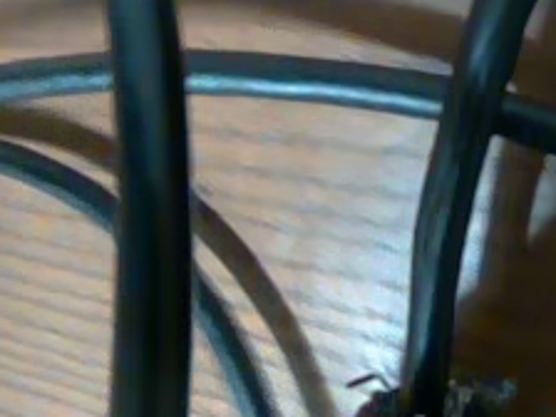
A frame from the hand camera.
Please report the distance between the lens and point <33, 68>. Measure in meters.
0.119

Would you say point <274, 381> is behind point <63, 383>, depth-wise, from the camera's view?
no

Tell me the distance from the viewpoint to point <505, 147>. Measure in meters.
0.084

